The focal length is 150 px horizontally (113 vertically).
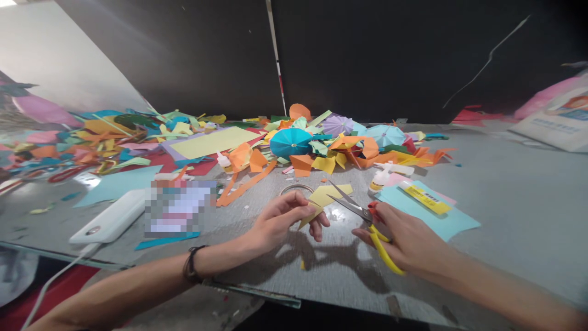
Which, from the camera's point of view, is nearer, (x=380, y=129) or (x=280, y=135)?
(x=280, y=135)

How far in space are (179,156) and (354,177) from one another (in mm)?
610

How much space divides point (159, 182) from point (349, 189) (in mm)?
506

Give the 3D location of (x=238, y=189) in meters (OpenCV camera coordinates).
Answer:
(-0.163, 0.091, 0.389)

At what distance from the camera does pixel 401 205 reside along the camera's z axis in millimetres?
329

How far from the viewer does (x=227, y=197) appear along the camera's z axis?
14.50 inches

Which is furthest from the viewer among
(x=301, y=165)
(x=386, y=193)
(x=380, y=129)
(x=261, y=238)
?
(x=380, y=129)

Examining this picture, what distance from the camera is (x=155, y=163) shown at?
0.519 meters

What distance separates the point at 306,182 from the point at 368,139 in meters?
0.253

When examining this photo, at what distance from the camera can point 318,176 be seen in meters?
0.422

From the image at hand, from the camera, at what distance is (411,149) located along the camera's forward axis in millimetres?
520

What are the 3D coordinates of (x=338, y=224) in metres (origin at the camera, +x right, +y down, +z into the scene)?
(0.075, 0.163, 0.300)

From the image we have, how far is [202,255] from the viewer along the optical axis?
20.2 cm

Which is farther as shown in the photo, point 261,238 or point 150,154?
point 150,154

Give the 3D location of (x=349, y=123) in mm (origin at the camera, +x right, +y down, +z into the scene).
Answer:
(187, -207, 573)

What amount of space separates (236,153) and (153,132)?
0.540 metres

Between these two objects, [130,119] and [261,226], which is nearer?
[261,226]

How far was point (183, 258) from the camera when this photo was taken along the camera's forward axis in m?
0.200

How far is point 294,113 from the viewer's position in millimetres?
687

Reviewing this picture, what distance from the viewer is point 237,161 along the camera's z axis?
0.402 meters

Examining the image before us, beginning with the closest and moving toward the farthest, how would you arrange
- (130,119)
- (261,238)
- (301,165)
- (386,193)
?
(261,238) < (386,193) < (301,165) < (130,119)

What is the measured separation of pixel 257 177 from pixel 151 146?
510 mm

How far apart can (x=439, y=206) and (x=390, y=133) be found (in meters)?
0.326
